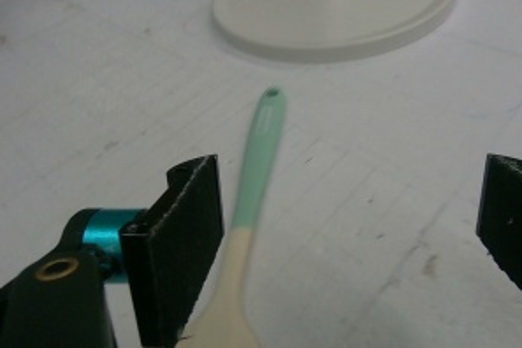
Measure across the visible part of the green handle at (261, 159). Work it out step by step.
Real span ≈ 1.5 cm
Opposite edges: (245, 155), (272, 162)
Apparent span = sqrt((272 - 245)^2 + (162 - 155)^2) = 28 px
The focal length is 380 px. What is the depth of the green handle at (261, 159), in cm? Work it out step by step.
Distance = focal length * real span / apparent span = 380 * 1.5 / 28 = 20.4 cm
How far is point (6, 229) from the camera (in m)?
0.199
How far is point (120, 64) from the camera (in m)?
0.299
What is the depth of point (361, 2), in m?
0.296
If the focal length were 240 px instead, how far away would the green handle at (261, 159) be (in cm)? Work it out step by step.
Distance = focal length * real span / apparent span = 240 * 1.5 / 28 = 12.9 cm
